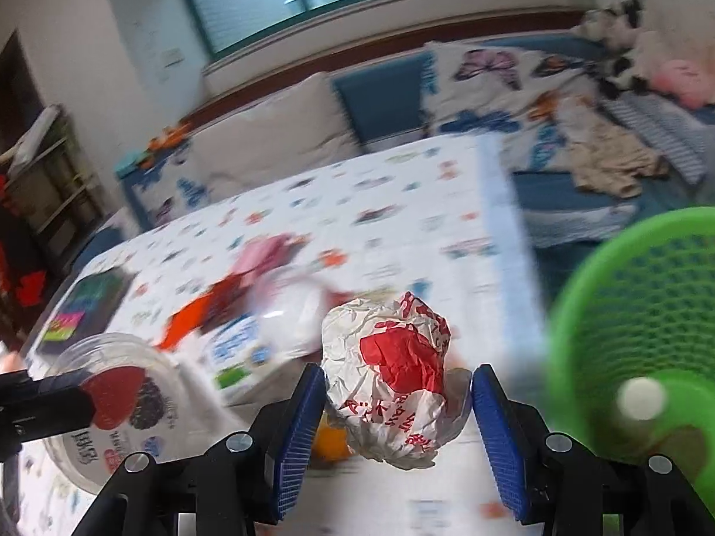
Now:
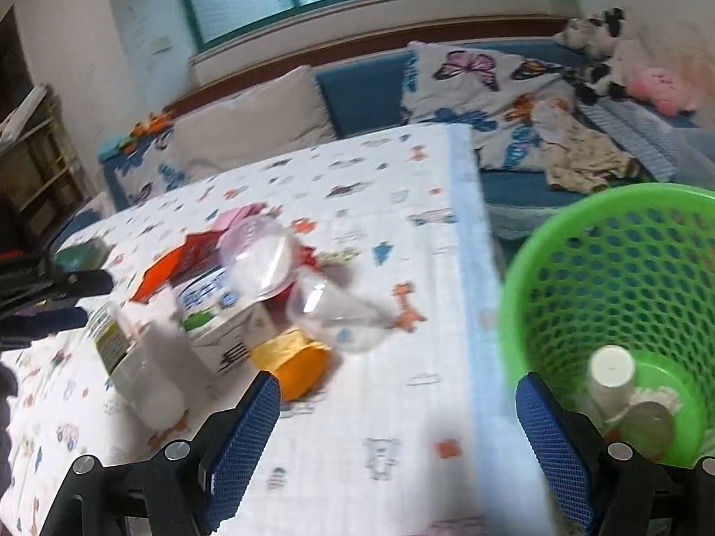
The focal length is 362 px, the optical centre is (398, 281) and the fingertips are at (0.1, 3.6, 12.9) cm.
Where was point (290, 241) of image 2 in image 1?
[321, 291]
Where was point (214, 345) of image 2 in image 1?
[249, 403]
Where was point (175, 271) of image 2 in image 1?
[202, 318]
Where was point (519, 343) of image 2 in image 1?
[569, 393]
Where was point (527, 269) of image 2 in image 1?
[574, 309]
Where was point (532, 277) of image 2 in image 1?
[577, 316]
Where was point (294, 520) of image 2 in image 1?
out of view
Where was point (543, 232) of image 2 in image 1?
[589, 268]
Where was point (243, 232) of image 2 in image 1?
[271, 282]
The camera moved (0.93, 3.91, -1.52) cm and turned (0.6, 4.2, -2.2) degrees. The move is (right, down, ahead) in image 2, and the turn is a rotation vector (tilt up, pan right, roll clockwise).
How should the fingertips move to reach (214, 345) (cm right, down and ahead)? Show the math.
Match in image 1: (249, 403)
Lens distortion: too large to triangulate
Depth: about 24.3 cm
Right of the camera: about -13.8 cm
Down from the camera: about 4.8 cm
From the fingertips = (right, down, depth) - fingertips = (-13.8, 4.8, 24.3) - (0.1, 3.6, 12.9) = (-13.9, 1.2, 11.4) cm
Between the fingers? no
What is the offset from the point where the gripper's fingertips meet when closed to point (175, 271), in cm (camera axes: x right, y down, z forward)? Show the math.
Match in image 1: (202, 318)
Lens distortion: too large to triangulate
Depth: about 27.9 cm
Right of the camera: about -19.9 cm
Down from the camera: about -0.9 cm
From the fingertips = (right, down, depth) - fingertips = (-19.9, -0.9, 27.9) - (0.1, 3.6, 12.9) = (-20.0, -4.5, 15.0) cm
Between the fingers? no
